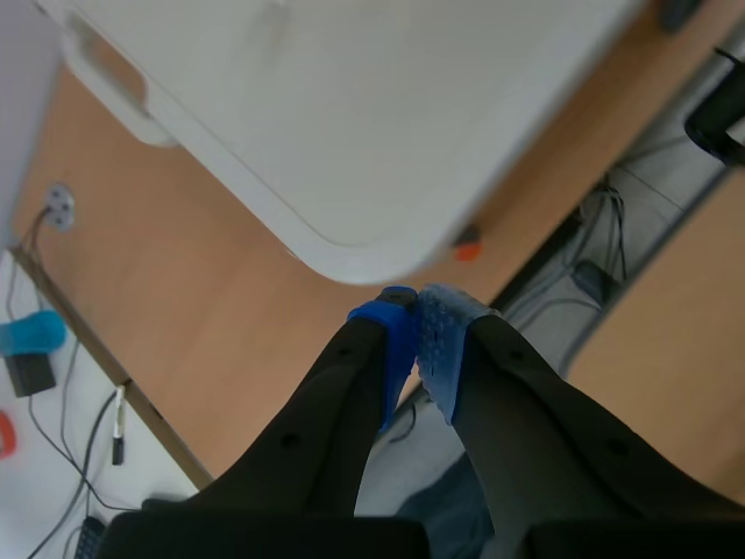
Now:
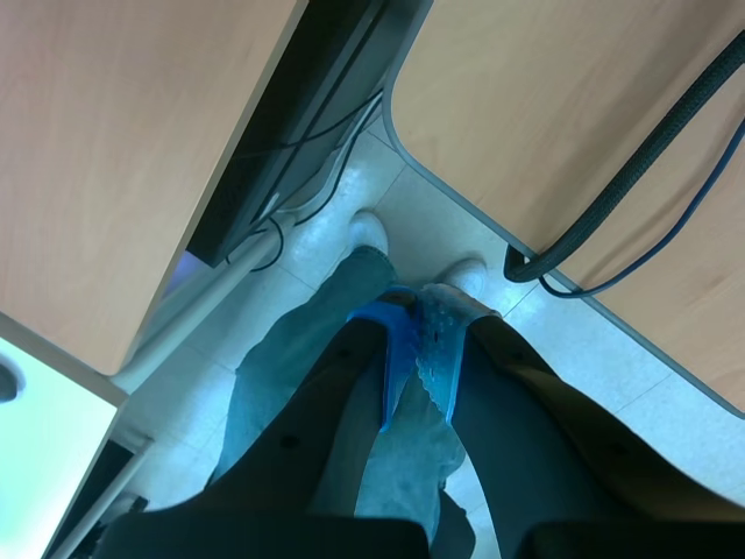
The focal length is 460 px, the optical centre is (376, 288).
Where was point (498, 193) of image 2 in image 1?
hidden
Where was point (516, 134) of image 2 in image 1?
[681, 422]
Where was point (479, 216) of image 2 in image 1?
hidden
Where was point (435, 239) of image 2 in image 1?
hidden
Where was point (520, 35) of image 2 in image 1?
[687, 347]
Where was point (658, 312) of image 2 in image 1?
out of view
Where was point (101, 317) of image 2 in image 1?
hidden
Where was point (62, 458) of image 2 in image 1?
out of view
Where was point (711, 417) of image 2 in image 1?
out of view
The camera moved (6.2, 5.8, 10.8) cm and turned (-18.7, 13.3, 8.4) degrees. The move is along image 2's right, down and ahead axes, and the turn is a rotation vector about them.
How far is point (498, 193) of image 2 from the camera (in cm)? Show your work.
In image 1: hidden, so can't triangulate
Depth by eye ~ 35.2 cm
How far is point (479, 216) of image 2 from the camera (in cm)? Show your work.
In image 1: hidden, so can't triangulate
Depth by eye ~ 36.4 cm
